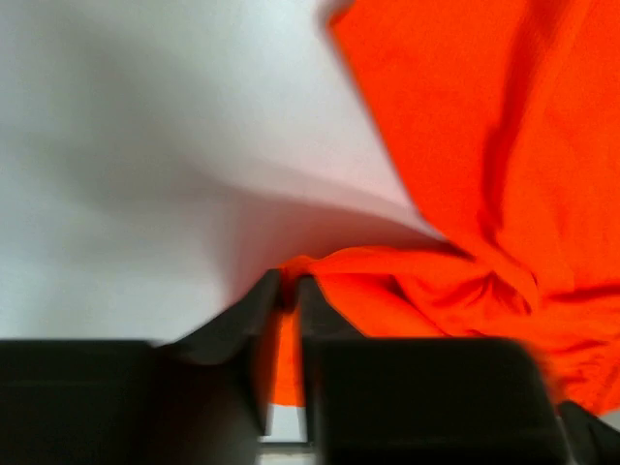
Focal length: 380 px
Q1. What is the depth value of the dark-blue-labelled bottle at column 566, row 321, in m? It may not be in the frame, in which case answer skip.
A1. skip

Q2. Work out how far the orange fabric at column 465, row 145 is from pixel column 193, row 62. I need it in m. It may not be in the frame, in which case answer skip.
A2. 0.123

